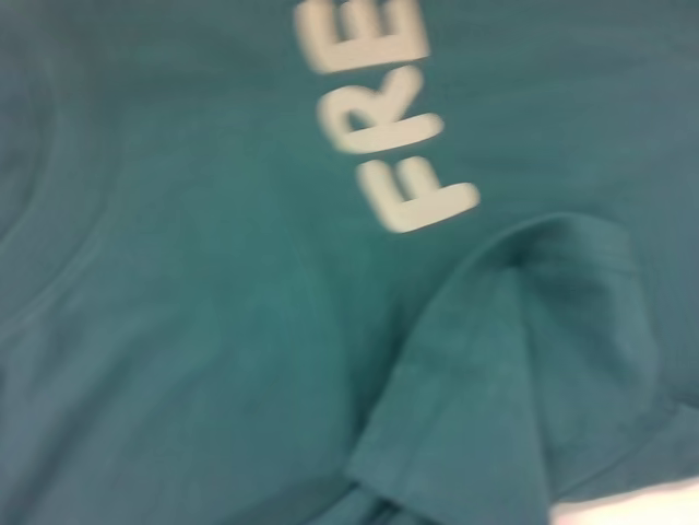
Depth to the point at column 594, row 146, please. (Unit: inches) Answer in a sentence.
In camera coordinates, the point at column 594, row 146 has a depth of 12.3 in.
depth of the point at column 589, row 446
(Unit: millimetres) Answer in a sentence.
The camera sees the point at column 589, row 446 at a depth of 269 mm.
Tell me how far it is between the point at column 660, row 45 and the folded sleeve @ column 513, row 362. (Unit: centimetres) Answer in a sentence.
The folded sleeve @ column 513, row 362 lies at a distance from the point at column 660, row 45 of about 18.7 cm.
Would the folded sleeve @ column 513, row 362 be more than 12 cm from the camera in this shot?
Yes.
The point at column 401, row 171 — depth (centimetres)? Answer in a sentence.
Looking through the camera, the point at column 401, row 171 is about 28.2 cm away.
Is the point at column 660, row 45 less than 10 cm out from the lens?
No.
